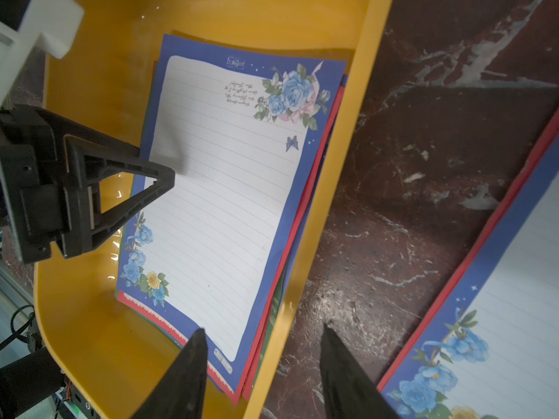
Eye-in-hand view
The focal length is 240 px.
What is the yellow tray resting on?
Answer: A dark, marbled surface.
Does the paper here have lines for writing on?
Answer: Yes, it does.
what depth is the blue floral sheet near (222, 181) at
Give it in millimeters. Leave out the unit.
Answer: 194
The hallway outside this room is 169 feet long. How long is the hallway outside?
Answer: 169 feet.
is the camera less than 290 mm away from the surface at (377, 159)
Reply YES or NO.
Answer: YES
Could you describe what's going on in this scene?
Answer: A yellow tray holding a stack of lined, flower-decorated paper sits on a dark reddish-brown marbled surface, with another similar sheet lying outside it on the right. A black robotic gripper reaches in from the left over the stack, and two dark gripper fingers show at the bottom edge.
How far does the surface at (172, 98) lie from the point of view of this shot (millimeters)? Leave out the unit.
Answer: 207
